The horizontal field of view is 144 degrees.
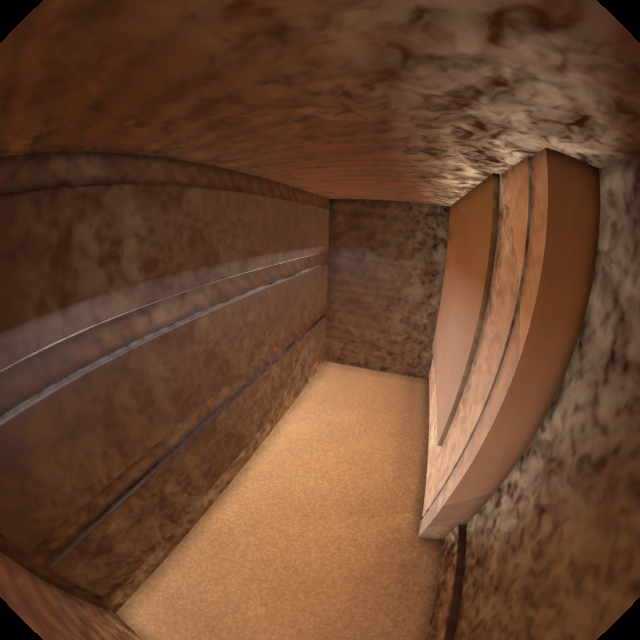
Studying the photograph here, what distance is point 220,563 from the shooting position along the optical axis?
1.199 feet

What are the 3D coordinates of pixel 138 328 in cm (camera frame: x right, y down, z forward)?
(-28.7, 1.3, 33.3)

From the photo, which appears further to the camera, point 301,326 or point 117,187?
point 301,326

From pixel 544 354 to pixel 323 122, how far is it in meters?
0.41

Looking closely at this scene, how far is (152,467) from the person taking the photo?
35.4 centimetres

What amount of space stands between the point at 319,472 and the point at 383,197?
98.7 centimetres

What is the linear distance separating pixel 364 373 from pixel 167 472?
980 mm

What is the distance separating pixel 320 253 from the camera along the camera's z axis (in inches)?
39.42

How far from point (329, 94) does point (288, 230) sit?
56.1 centimetres

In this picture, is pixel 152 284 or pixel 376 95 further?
pixel 152 284

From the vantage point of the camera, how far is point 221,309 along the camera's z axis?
1.658ft

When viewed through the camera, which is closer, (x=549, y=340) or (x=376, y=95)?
(x=376, y=95)

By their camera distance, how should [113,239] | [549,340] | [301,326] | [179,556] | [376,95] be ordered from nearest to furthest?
[376,95] → [549,340] → [113,239] → [179,556] → [301,326]

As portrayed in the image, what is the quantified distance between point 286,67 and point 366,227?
95.1 centimetres

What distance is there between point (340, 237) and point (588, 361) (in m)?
1.02

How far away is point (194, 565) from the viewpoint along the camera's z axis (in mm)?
343

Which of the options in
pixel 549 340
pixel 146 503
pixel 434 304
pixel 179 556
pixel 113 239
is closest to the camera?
pixel 549 340

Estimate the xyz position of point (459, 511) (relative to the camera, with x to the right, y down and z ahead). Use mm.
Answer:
(293, 403, 372)

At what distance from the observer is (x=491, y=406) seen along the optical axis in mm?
319

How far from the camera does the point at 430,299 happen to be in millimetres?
1029

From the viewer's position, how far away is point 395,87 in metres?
0.15

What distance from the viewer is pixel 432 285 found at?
100.7 centimetres

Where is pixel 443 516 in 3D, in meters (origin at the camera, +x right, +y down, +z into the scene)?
(0.268, 0.426, 0.391)
